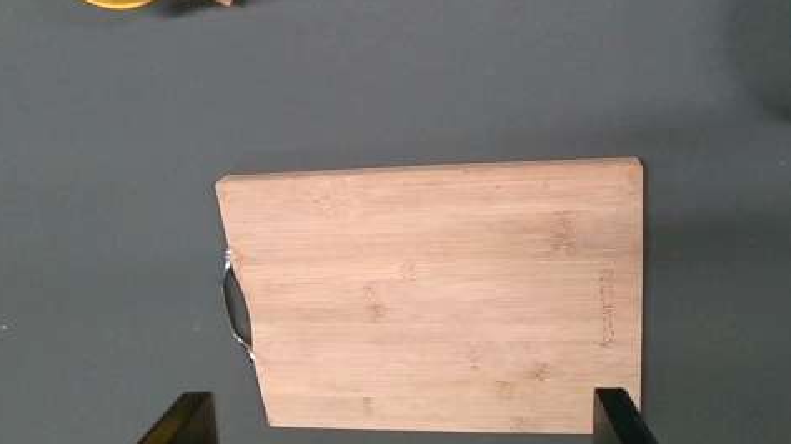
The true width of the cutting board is 32 cm.
